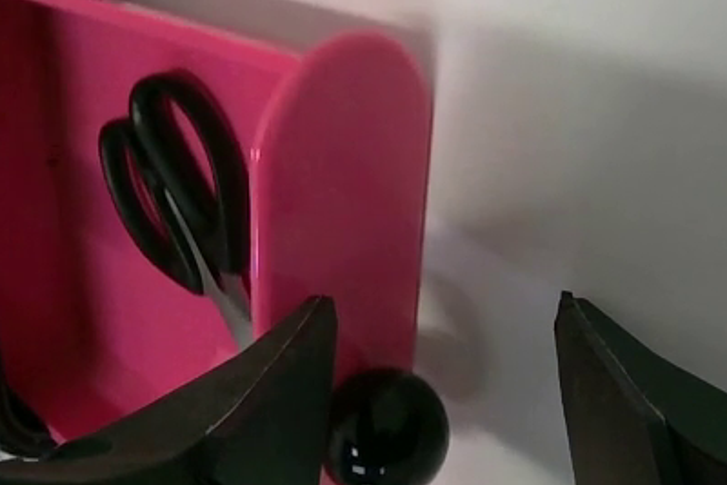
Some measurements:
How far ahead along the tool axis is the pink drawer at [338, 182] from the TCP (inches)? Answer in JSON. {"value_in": 0.6}
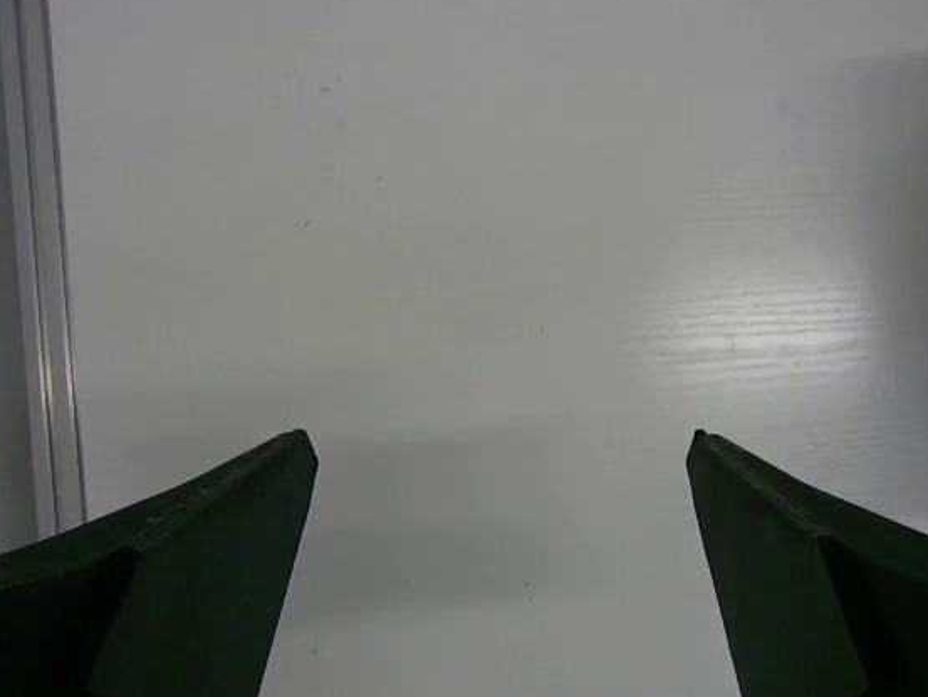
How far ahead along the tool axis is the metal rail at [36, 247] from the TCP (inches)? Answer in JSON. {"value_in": 6.7}
